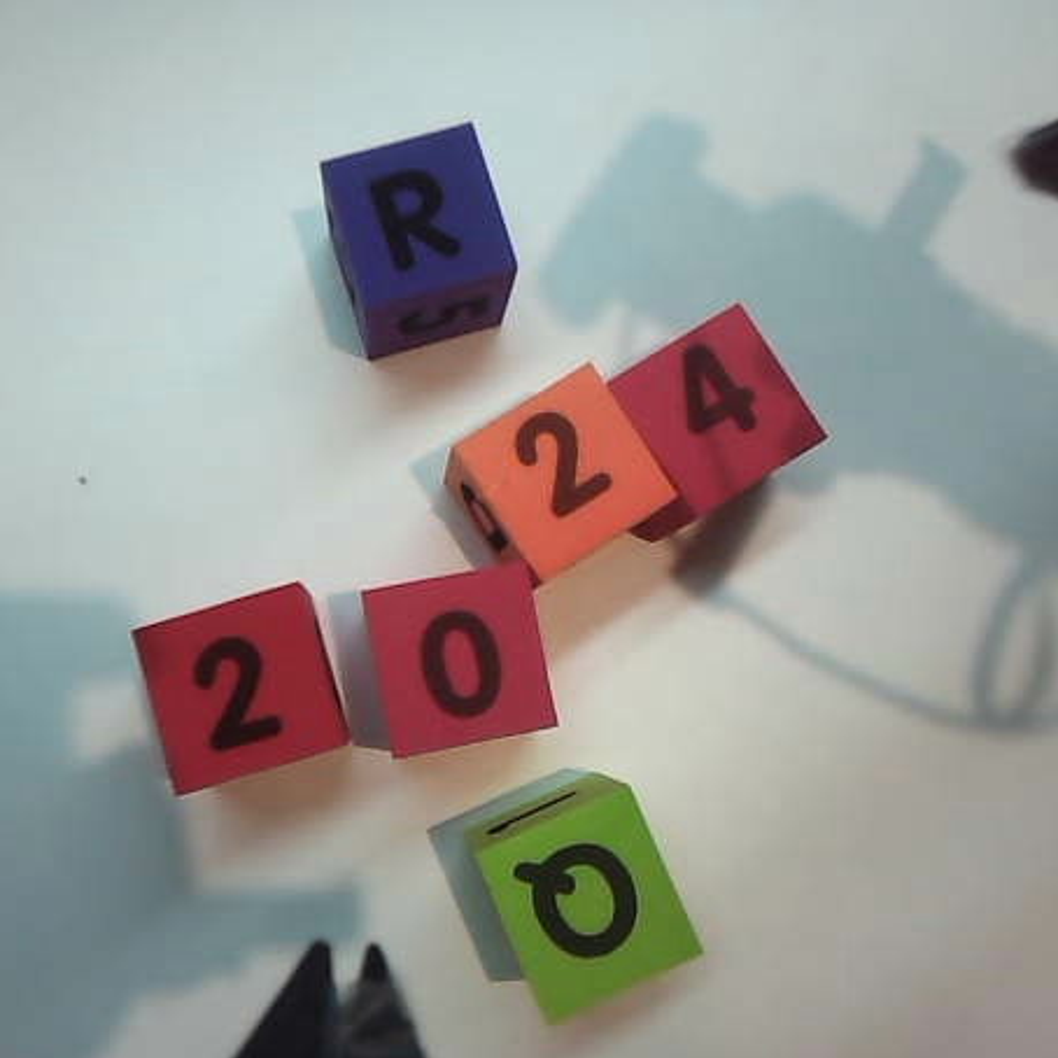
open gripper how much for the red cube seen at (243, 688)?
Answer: 0.051 meters
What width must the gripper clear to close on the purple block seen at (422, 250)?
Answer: Close to 0.052 meters.
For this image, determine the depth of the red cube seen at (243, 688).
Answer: It's 0.306 meters away.
